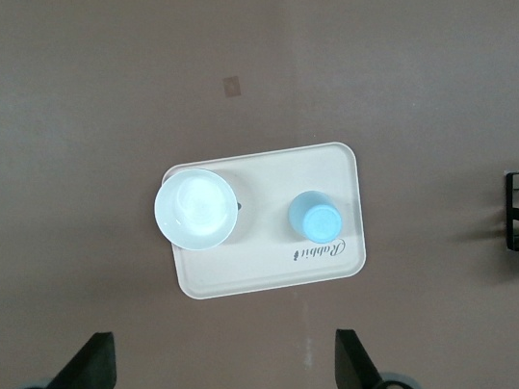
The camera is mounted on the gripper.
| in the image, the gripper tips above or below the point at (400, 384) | above |
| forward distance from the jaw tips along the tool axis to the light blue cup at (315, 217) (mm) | 352 |
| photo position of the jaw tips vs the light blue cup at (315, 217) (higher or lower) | lower |
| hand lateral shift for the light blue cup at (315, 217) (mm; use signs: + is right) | +99 |
